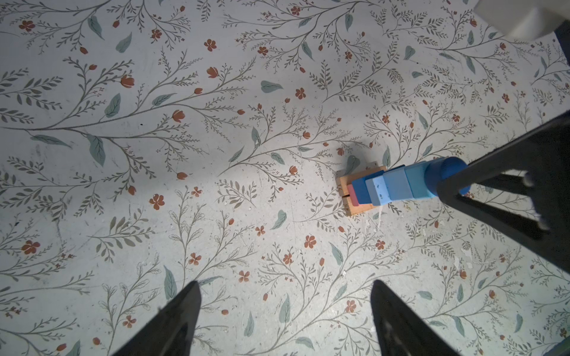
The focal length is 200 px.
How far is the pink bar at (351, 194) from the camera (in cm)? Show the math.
Actual size ≈ 2.8 cm
Opposite edges: (348, 184), (356, 205)
Apparent size = sqrt((356 - 348)^2 + (205 - 184)^2) = 22 px
Depth = focal length * actual size / apparent size = 200 * 2.8 / 22 = 25.5 cm
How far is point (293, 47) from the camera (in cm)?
31.0
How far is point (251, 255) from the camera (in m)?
0.254
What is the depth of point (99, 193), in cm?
23.4
